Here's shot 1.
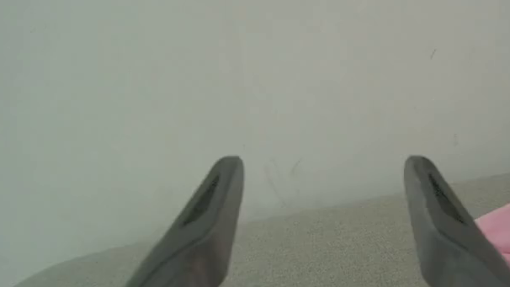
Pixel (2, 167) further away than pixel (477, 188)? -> yes
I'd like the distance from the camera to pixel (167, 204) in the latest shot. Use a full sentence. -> Measured from the camera, pixel (167, 204) in the latest shot is 23.4 in away.
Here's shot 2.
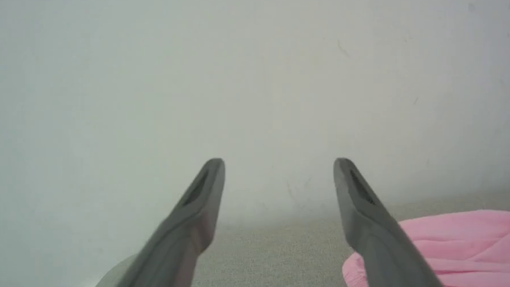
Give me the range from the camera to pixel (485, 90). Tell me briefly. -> The depth of pixel (485, 90) is 16.6 in.
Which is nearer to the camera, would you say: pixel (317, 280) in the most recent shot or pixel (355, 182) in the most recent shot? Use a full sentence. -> For pixel (317, 280) in the most recent shot versus pixel (355, 182) in the most recent shot, closer to the camera is pixel (355, 182) in the most recent shot.
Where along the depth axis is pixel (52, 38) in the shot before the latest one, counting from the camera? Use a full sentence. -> The range from the camera to pixel (52, 38) in the shot before the latest one is 19.6 in.
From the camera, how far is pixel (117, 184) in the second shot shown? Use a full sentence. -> The depth at pixel (117, 184) in the second shot shown is 21.2 in.
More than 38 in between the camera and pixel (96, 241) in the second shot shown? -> no
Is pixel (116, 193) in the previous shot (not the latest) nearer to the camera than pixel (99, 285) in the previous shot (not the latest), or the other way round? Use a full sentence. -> Of pixel (99, 285) in the previous shot (not the latest) and pixel (116, 193) in the previous shot (not the latest), the one in front from the camera's view is pixel (99, 285) in the previous shot (not the latest).
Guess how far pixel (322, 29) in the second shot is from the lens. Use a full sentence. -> Pixel (322, 29) in the second shot has a depth from the camera of 15.6 in.
